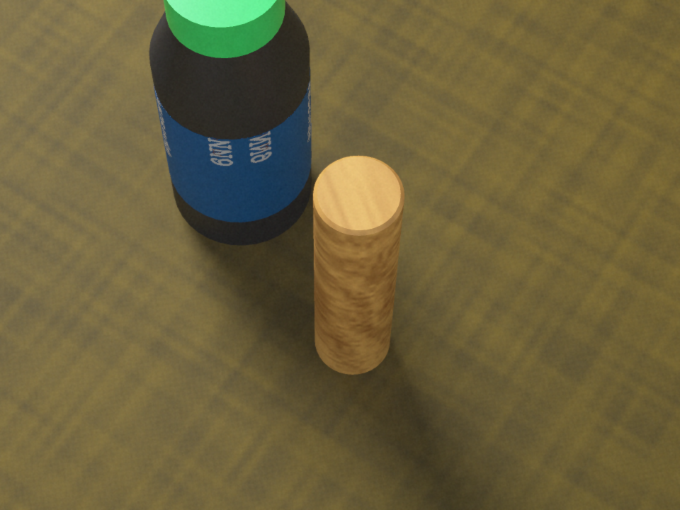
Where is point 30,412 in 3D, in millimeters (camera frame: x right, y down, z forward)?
(-87, 44, 426)

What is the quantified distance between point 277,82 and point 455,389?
0.348 feet

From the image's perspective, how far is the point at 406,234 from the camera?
1.486ft

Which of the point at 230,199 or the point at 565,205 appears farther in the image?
the point at 565,205

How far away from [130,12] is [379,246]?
0.166 m

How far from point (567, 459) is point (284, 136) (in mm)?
120

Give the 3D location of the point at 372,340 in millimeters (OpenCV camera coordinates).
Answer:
(9, 23, 413)

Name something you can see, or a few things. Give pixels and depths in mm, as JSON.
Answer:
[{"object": "cylinder", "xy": [355, 261], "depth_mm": 367}]

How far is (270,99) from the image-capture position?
38.7 cm

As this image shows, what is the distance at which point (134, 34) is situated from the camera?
48.4cm

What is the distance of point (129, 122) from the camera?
1.541 feet

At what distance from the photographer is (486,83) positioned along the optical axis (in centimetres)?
47.7

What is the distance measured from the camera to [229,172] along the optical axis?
0.411m

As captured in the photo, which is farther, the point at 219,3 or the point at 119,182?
the point at 119,182

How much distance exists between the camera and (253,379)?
0.432m

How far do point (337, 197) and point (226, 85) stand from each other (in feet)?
0.151

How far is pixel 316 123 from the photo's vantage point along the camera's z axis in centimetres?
47.0

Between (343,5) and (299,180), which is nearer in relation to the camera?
(299,180)
